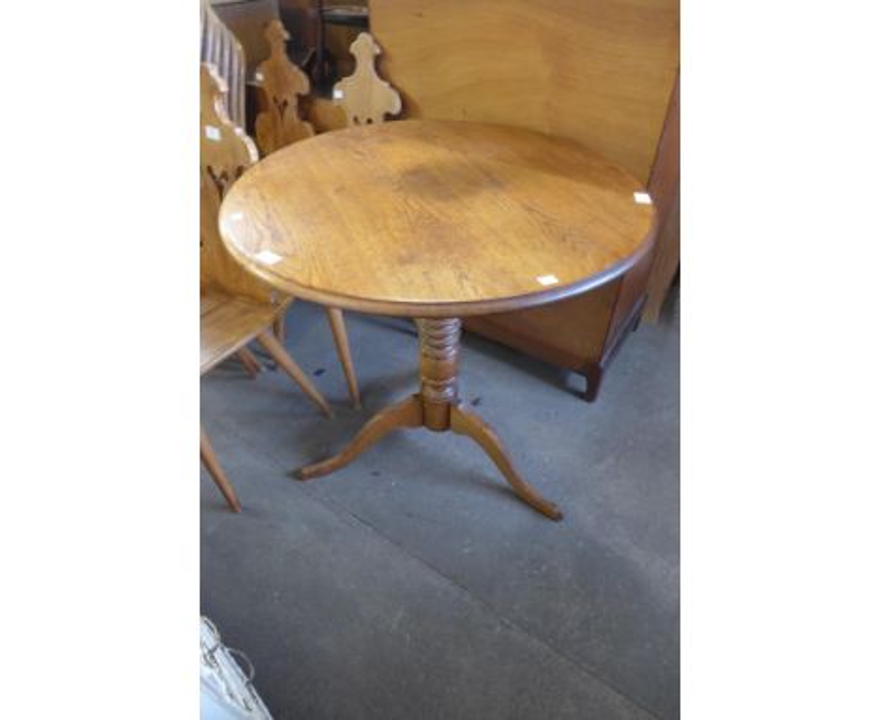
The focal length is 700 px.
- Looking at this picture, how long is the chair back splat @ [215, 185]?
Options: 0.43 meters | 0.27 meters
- 0.43 meters
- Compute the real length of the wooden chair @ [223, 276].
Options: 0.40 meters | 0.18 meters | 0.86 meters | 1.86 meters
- 0.86 meters
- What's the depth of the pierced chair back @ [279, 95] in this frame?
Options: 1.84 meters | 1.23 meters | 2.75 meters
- 1.84 meters
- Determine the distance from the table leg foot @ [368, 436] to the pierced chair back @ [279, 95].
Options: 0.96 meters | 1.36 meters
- 0.96 meters
